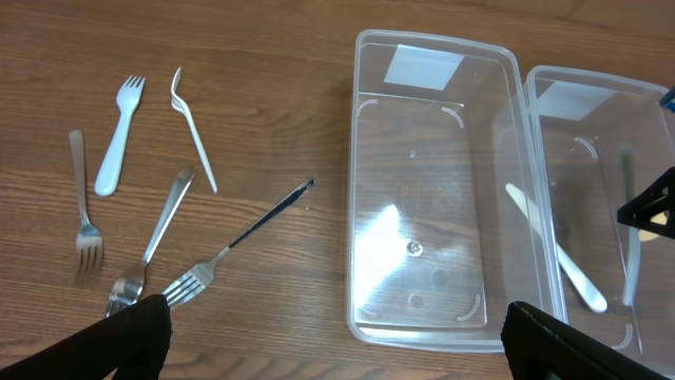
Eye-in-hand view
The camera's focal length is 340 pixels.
Q: If the gripper drifted off the thin white plastic fork at (179,105) and ended up over the cream knife at (592,296), which way did it drift, right or left?
A: Right
Q: A graduated filter darkens the photo progressively toward its bottom edge. Which of the cream knife at (592,296) or the thin white plastic fork at (179,105) gets darkened more?
A: The cream knife
Q: If someone wants the gripper to back off from the metal fork at (195,280), which way, right or left, should they move it in the camera's view?
A: Right
Q: Trimming a strip off just one side edge, which side, right or left, would you crop to cut out the cream knife at (592,296) but keep the metal fork at (195,280)?
A: Right
Q: If someone viewed this photo upside down, would the metal fork at (195,280) look lower than the thin white plastic fork at (179,105) to them?
A: No
Q: Suppose a toy car drives from the thin white plastic fork at (179,105) straight to the photo's right side. Does it have to cross the middle of the photo?
A: Yes
